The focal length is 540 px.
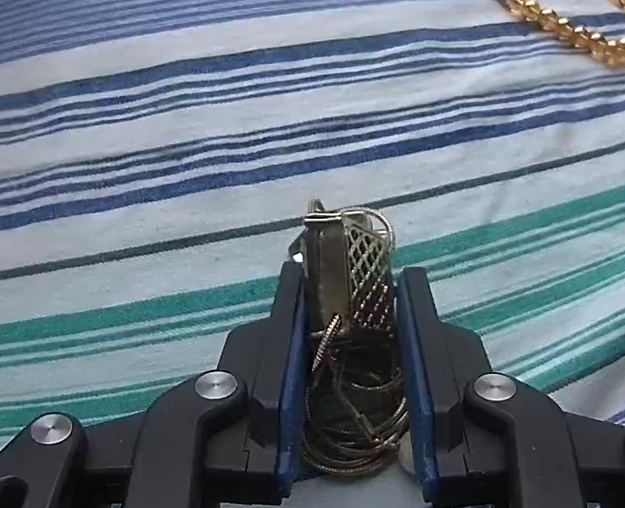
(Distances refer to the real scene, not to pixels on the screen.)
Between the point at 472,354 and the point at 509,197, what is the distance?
0.071m

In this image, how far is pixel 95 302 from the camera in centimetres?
12.9

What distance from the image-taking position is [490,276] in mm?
138

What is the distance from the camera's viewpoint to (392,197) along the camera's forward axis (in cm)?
14.6

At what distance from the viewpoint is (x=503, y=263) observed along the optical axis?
14.0cm

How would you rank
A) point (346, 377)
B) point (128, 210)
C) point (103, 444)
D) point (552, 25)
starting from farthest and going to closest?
point (552, 25) → point (128, 210) → point (346, 377) → point (103, 444)

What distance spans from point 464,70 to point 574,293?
0.080 metres

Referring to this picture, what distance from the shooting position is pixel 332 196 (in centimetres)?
14.5

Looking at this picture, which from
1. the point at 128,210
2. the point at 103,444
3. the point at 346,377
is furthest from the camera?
the point at 128,210

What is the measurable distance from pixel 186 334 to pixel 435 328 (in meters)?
0.061

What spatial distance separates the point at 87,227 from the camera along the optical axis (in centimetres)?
13.7

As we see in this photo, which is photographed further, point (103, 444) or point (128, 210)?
point (128, 210)

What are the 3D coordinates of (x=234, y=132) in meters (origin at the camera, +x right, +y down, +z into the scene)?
(-0.022, -0.034, 0.150)

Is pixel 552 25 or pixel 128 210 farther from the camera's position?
pixel 552 25

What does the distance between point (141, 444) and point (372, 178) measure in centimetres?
9.9

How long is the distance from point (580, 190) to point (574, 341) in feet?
0.159

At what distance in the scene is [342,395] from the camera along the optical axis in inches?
4.70

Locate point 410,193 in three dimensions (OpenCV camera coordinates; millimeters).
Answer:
(27, -16, 147)

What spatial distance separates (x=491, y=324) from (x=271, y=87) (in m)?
0.093

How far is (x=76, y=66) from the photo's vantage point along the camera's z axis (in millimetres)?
156

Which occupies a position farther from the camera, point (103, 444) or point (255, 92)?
point (255, 92)

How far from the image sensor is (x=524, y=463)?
6.6 centimetres

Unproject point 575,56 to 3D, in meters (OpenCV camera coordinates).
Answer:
(0.096, -0.069, 0.172)
